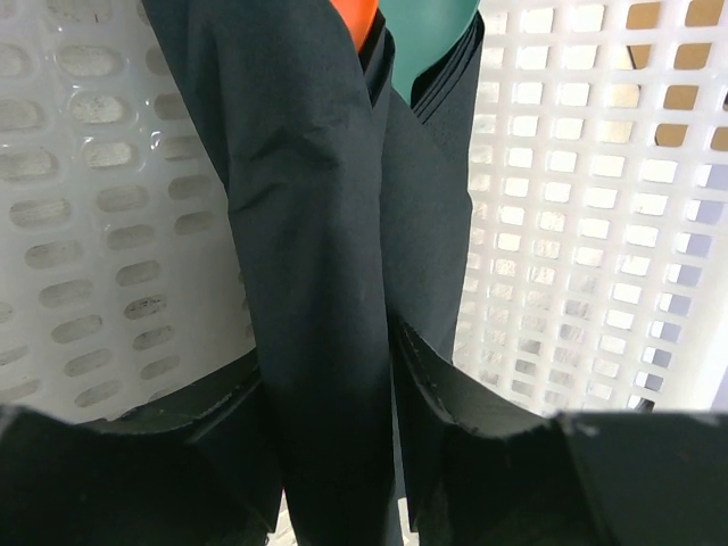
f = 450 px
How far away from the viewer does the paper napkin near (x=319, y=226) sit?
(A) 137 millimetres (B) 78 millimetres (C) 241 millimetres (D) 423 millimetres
B
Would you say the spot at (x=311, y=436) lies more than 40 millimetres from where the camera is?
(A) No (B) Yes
B
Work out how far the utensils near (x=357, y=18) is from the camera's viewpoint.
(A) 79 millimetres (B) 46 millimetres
A
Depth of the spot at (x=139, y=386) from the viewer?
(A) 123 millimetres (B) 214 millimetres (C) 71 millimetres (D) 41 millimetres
A
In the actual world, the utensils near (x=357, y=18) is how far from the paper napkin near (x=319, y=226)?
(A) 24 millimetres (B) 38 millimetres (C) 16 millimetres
B
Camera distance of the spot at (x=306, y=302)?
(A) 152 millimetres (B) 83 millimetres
B
